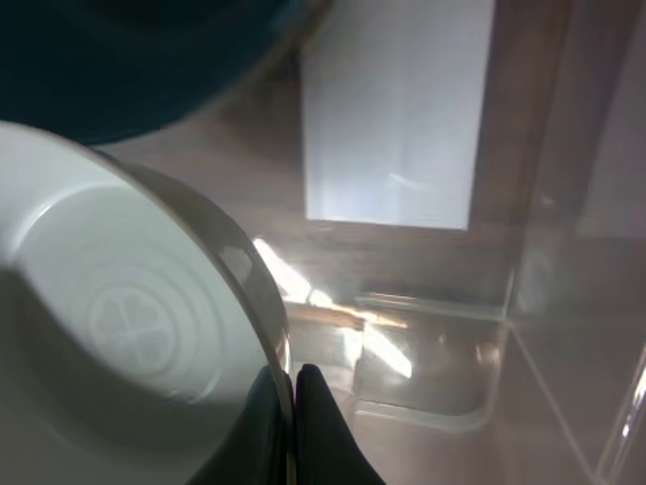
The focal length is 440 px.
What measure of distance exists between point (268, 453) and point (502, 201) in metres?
0.160

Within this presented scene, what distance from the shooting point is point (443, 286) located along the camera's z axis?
0.699 feet

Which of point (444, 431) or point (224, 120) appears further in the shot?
point (444, 431)

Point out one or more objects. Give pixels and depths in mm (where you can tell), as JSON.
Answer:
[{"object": "blue bowl", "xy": [89, 54]}, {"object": "label", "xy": [399, 109], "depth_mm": 183}]

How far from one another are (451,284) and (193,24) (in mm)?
164

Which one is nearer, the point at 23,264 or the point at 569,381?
the point at 23,264

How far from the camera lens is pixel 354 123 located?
188mm

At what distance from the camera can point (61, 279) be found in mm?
130

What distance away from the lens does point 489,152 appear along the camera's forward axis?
0.184 meters

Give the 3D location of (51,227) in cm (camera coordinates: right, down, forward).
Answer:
(-8.3, -0.5, 12.7)

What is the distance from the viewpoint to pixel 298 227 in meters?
0.213

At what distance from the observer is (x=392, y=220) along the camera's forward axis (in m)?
0.203

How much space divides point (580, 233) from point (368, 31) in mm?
121

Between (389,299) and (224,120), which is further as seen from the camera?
(389,299)

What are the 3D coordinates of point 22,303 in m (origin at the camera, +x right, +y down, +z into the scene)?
(-0.097, 0.020, 0.132)

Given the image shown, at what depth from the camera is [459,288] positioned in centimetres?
21.2

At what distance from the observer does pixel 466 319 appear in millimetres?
218

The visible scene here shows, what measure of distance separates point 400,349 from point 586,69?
14.7cm
